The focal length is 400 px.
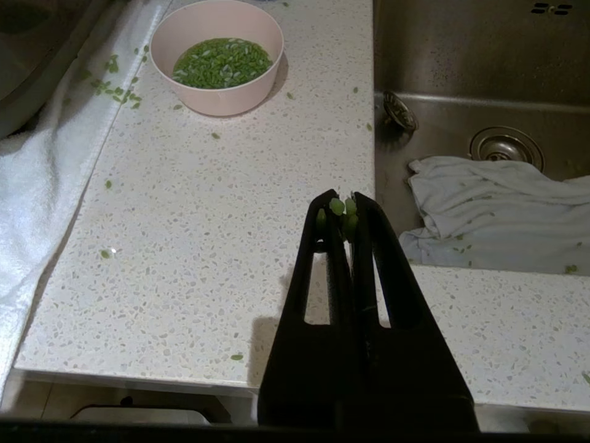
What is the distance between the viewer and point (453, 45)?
584 millimetres

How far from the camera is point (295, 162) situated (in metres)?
0.362

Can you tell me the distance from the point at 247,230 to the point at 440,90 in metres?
0.489

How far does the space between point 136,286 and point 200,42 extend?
0.816ft

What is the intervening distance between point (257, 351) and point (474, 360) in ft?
0.524

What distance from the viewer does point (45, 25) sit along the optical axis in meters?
0.376

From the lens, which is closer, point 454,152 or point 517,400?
point 517,400

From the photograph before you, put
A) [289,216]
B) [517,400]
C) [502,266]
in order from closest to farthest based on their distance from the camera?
[517,400]
[289,216]
[502,266]

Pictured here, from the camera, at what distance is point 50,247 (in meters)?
0.333

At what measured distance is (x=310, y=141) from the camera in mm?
371

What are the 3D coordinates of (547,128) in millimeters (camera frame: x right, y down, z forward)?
(429, -157, 647)

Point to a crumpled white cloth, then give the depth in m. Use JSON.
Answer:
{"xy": [533, 208], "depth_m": 0.568}

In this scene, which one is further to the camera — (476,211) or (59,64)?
(476,211)

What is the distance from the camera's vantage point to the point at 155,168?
1.204ft

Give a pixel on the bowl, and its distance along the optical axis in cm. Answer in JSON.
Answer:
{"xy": [217, 93], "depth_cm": 35.2}

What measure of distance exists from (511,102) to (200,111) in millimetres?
548

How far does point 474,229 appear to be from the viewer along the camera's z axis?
1.816 feet

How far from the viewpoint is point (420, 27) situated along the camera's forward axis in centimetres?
56.6

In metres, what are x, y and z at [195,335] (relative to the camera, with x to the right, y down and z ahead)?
(-0.076, 0.087, 0.304)
